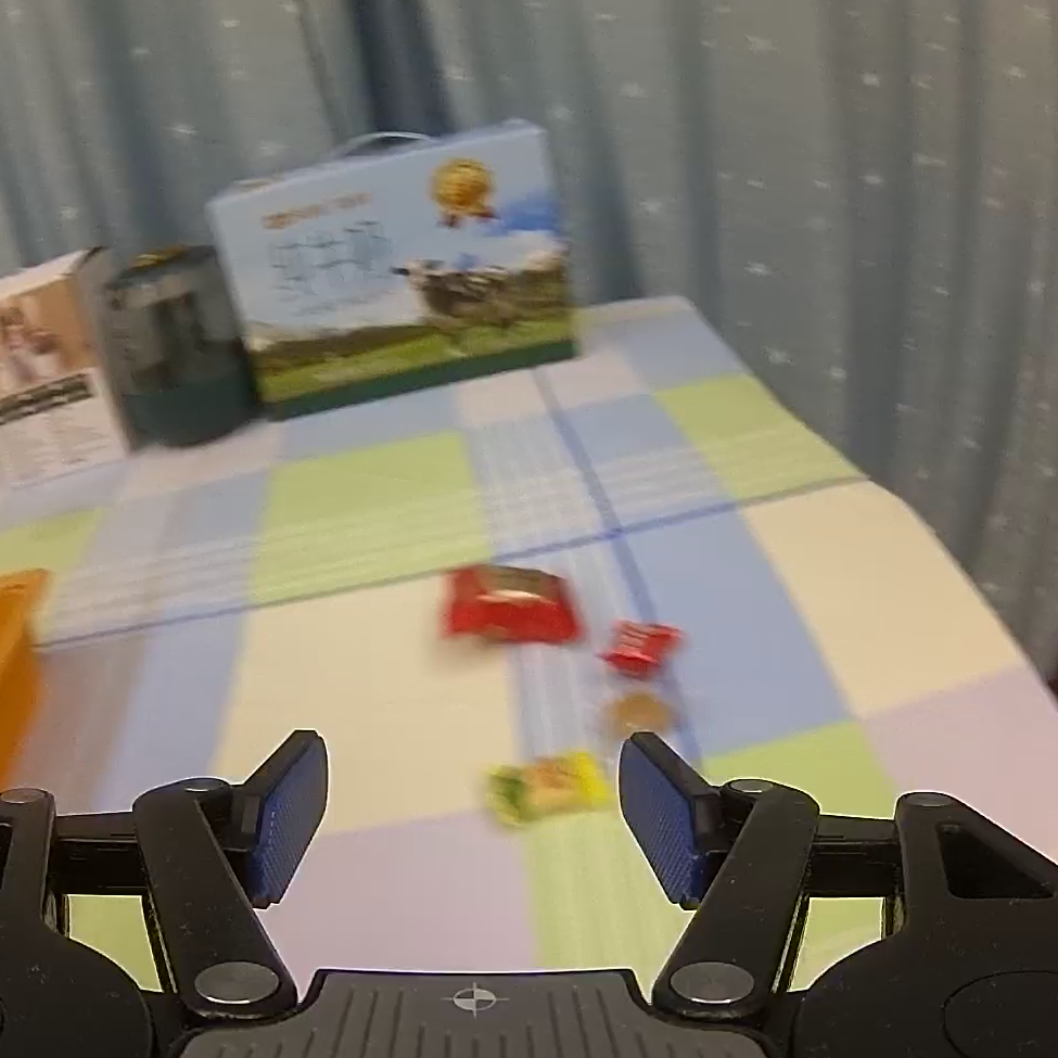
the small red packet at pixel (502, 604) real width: 0.037 metres
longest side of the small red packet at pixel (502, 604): 0.063 metres
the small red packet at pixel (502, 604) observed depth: 0.395 metres
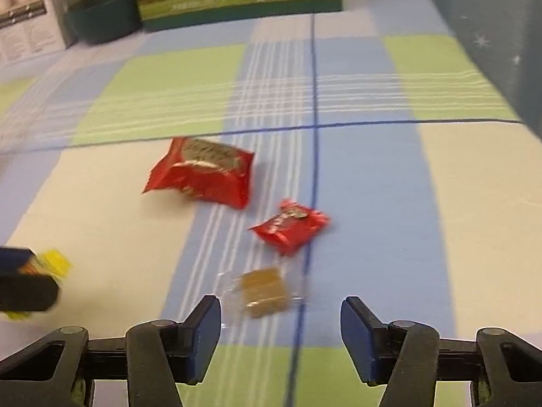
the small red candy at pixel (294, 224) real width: 0.029 metres
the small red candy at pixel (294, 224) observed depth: 0.218 metres
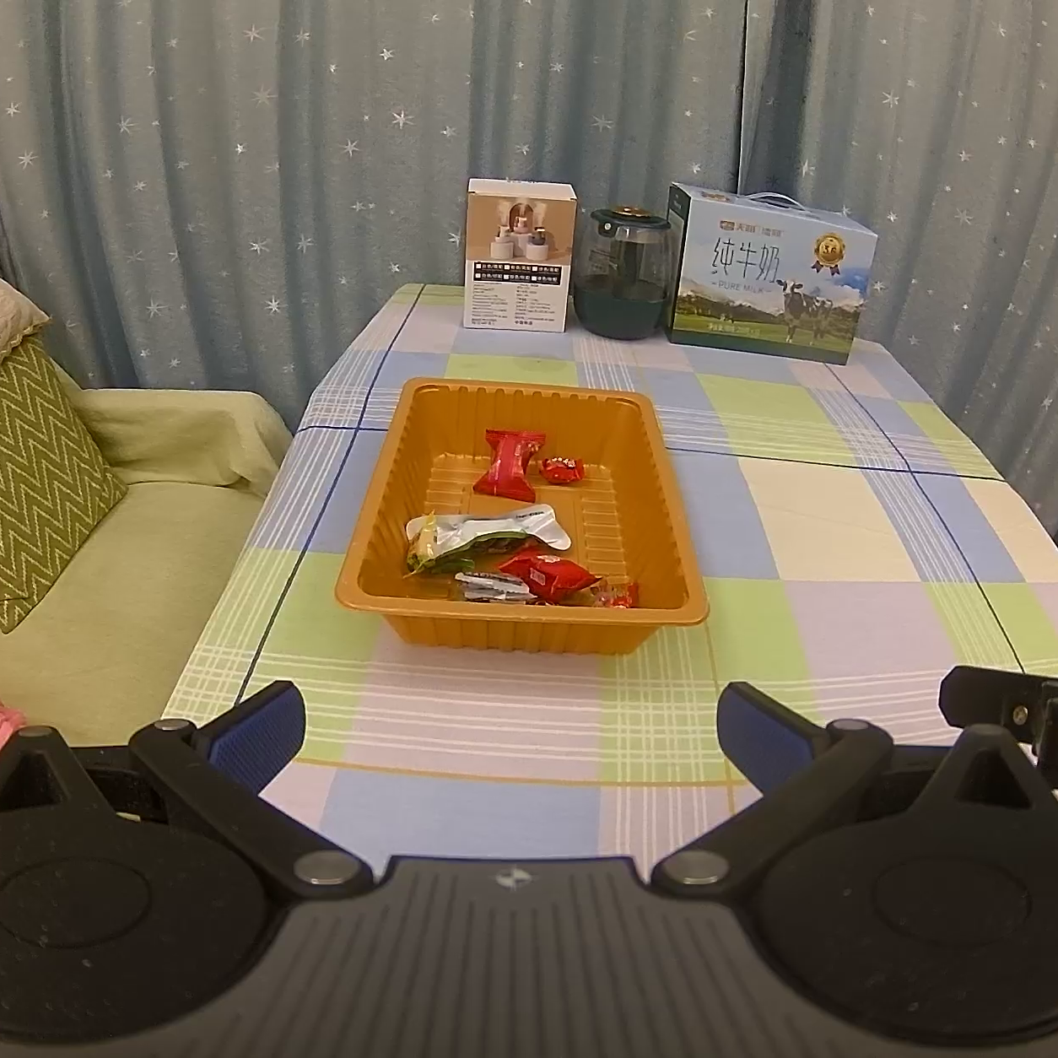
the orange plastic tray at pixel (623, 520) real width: 0.216 metres
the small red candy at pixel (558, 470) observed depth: 0.535 metres
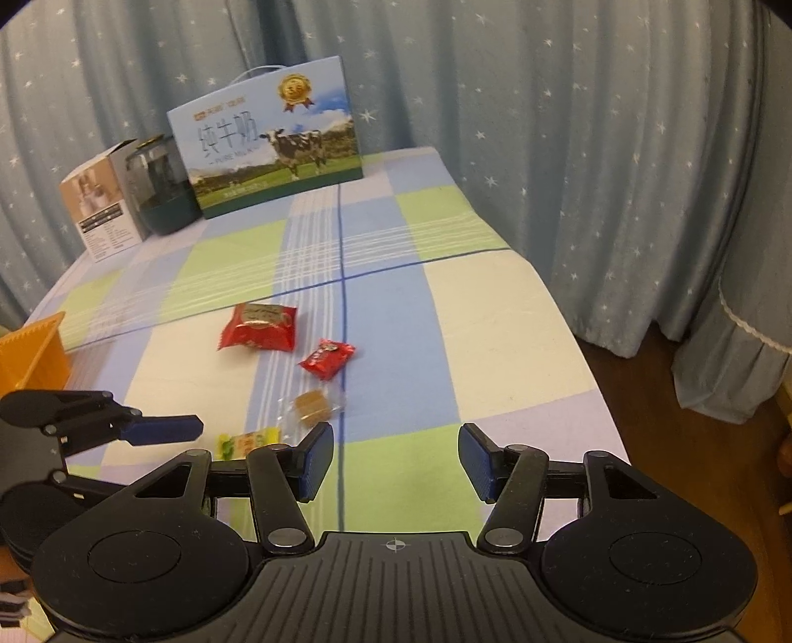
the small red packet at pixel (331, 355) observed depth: 0.265 metres
